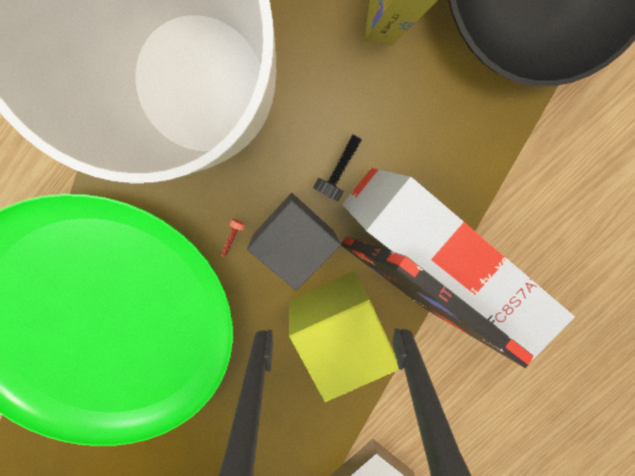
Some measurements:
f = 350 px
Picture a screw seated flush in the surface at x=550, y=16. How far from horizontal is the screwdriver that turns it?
around 90°
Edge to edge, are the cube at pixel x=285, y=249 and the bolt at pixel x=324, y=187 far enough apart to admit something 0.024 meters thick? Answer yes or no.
no
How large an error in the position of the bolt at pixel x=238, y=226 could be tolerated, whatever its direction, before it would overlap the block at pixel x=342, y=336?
around 0.056 meters
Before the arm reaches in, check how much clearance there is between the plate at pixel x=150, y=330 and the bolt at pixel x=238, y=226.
around 0.010 meters
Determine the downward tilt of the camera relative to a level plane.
around 75°
